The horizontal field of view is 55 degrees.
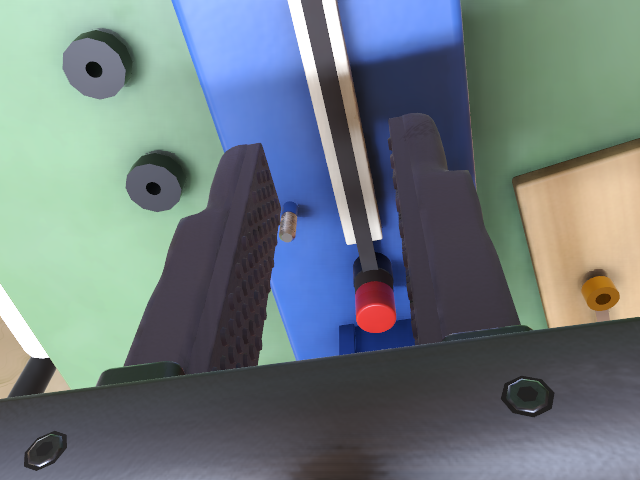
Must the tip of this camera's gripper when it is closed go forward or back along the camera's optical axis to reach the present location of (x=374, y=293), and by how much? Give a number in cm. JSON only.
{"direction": "forward", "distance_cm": 7.5}

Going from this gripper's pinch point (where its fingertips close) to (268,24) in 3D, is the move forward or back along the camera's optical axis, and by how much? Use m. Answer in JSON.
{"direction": "forward", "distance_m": 0.044}

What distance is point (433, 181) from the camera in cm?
11.5

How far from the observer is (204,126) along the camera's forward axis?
27.1 cm

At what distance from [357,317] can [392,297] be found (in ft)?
0.051

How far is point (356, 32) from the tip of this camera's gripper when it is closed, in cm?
6.6

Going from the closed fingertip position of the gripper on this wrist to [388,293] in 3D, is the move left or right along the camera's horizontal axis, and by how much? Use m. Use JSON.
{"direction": "right", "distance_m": 0.023}

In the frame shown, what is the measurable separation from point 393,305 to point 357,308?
0.044 ft

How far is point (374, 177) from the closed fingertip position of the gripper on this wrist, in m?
0.078

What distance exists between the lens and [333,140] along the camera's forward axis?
0.678 ft

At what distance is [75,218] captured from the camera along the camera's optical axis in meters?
0.301

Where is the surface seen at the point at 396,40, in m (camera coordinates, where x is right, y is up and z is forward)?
(0.025, 0.064, 0.198)

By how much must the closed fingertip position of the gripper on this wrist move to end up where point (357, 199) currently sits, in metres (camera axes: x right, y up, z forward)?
(0.011, -0.004, 0.068)

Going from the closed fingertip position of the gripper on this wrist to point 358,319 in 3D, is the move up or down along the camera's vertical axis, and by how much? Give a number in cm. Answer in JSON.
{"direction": "down", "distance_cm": 4.8}

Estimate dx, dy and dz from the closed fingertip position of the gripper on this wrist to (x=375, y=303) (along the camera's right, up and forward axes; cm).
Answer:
(1.7, -4.2, 7.1)

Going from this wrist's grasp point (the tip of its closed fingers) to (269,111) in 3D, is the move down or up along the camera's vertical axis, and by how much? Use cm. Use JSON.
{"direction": "up", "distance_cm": 2.6}

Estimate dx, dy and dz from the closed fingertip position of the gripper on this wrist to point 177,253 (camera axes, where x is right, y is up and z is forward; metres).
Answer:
(-0.030, -0.021, -0.037)

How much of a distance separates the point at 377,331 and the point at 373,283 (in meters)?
0.018

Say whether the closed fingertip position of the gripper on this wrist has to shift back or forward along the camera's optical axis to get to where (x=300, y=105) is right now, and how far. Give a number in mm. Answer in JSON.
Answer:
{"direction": "forward", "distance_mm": 60}

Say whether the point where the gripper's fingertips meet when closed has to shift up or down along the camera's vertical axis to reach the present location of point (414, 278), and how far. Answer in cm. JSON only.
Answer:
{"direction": "down", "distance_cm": 2.5}
